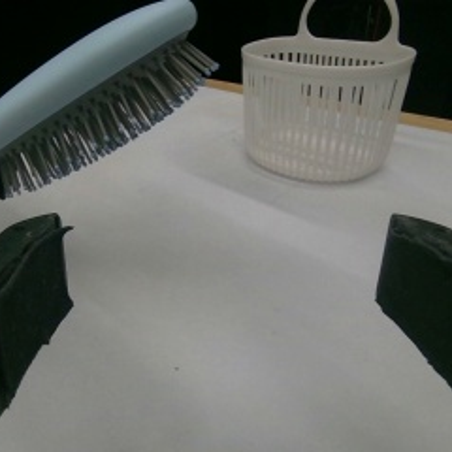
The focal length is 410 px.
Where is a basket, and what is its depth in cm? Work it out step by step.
Pixel: (324, 85)
Edges: (243, 91), (403, 91)
Span in the image = 403 - 243 = 160 px
Actual span ≈ 12.1 cm
Distance from the camera = focal length · actual span / span in the image = 410 · 12.1 / 160 = 31.0 cm
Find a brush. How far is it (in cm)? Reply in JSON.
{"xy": [115, 81], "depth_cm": 16.3}
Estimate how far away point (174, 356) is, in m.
0.200
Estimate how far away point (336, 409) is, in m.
0.172
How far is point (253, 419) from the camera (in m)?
0.171
